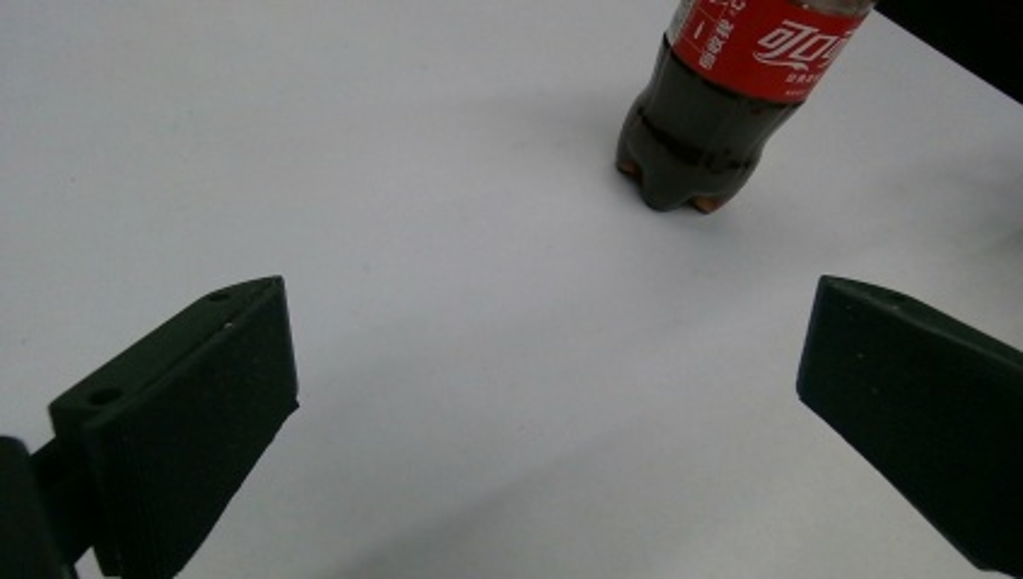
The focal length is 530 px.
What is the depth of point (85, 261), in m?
0.168
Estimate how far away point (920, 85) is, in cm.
41.0
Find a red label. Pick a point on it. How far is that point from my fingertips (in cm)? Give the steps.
Where the fingertips would meet: at (558, 299), depth ≈ 11.2 cm
Red label: at (761, 44), depth ≈ 17.9 cm
Ahead = object depth - fingertip depth = 17.9 - 11.2 = 6.7 cm
Right of the fingertips ≈ 7.6 cm
Down from the fingertips ≈ -8.6 cm
Distance = sqrt(ahead^2 + right^2 + down^2) = sqrt(6.7^2 + 7.6^2 + (-8.6)^2) = 13.3 cm
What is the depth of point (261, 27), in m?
0.266
